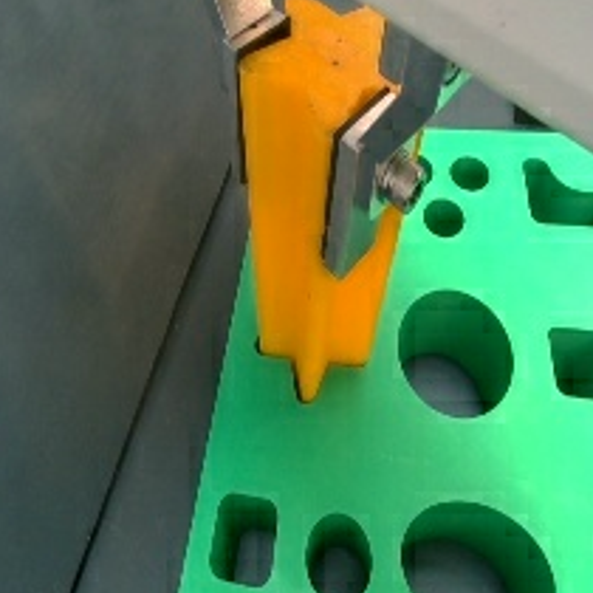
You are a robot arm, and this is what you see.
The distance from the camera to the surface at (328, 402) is 21 centimetres.
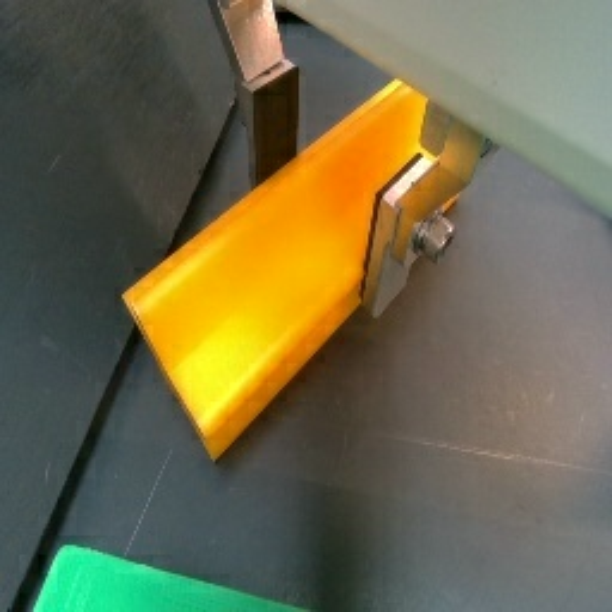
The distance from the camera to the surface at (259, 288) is 11 centimetres.
